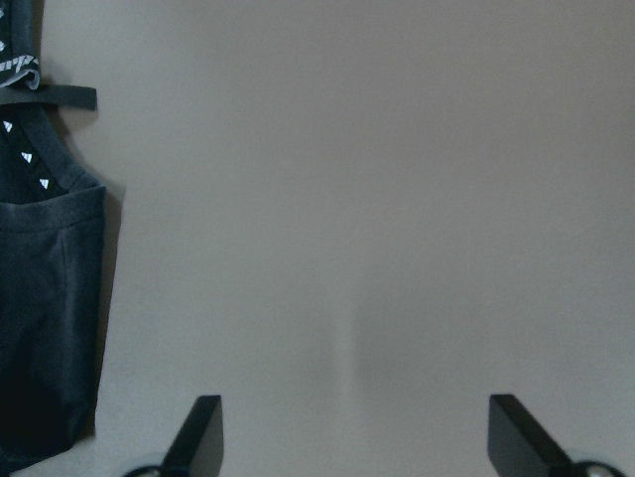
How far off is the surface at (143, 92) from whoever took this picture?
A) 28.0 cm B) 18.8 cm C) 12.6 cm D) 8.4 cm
A)
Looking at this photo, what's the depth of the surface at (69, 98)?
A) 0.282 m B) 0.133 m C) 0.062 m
A)
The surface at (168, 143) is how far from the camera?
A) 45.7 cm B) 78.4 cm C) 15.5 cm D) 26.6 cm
D)
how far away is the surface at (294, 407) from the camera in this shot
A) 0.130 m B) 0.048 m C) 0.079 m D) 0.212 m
D)
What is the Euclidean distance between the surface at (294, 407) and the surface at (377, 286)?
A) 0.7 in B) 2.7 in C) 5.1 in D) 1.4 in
B)
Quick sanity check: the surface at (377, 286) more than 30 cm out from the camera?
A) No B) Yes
A)
